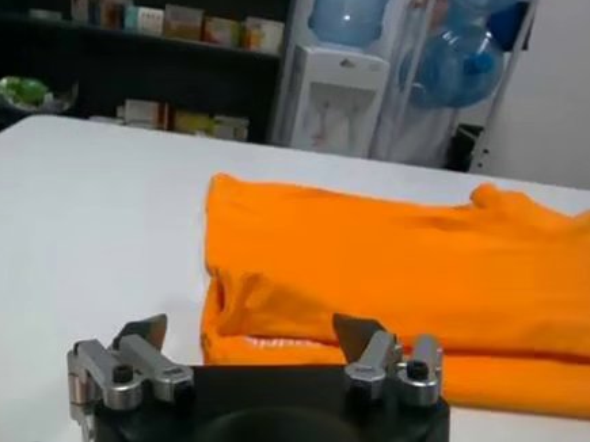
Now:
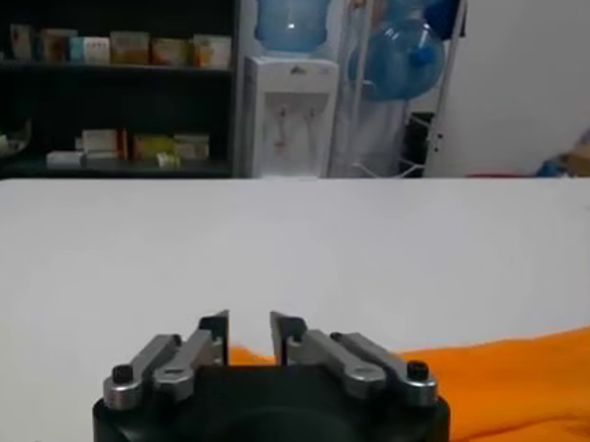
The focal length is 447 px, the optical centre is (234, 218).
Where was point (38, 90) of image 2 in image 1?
[89, 54]
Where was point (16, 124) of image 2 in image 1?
[65, 86]
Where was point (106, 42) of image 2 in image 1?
[160, 14]
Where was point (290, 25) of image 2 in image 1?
[346, 16]
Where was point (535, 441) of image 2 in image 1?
[534, 414]
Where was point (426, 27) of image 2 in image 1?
[487, 35]
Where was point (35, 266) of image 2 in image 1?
[57, 190]
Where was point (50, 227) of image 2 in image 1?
[78, 161]
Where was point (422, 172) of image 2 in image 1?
hidden
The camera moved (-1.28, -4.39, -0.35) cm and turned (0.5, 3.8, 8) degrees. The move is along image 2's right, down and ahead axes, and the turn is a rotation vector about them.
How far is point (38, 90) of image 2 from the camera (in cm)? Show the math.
In image 1: (89, 54)
Lens distortion: small
Corrected for the turn = (89, 54) rotated by (-0.5, -3.8, -8) degrees = (34, 79)
Parallax in y = 79 - 90 = -11 px
Pixels from centre = 79 - 218 = -139 px
Depth = (focal length · move down - pixels from centre · move ahead) / parallax = (447 · (-4.39) - (-139) · (-0.35)) / (-11) = (-1962.33 - 48.65) / (-11) = -2010.98 / (-11) = 182.8 cm
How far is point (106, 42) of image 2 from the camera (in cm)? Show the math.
In image 1: (160, 14)
Lens distortion: small
Corrected for the turn = (160, 14) rotated by (-0.5, -3.8, -8) degrees = (102, 30)
Parallax in y = 30 - 42 = -12 px
Pixels from centre = 30 - 218 = -188 px
Depth = (focal length · move down - pixels from centre · move ahead) / parallax = (447 · (-4.39) - (-188) · (-0.35)) / (-12) = (-1962.33 - 65.8) / (-12) = -2028.13 / (-12) = 169.0 cm
